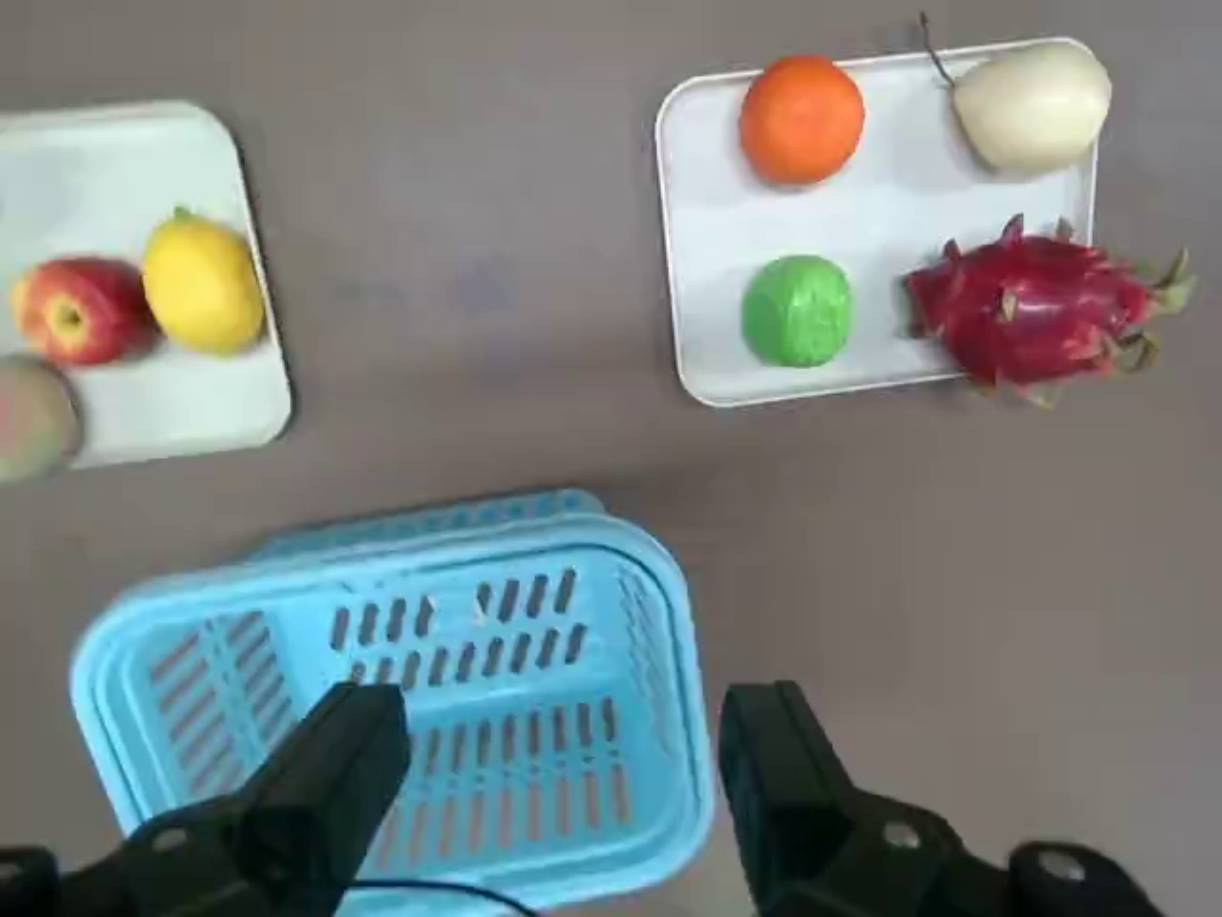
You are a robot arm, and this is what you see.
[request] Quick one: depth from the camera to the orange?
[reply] 42.6 cm
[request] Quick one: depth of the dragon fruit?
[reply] 45.3 cm
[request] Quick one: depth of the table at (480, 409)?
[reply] 52.8 cm
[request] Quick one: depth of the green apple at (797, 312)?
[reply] 46.0 cm
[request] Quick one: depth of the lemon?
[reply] 43.7 cm
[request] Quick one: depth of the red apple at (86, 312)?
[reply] 43.5 cm
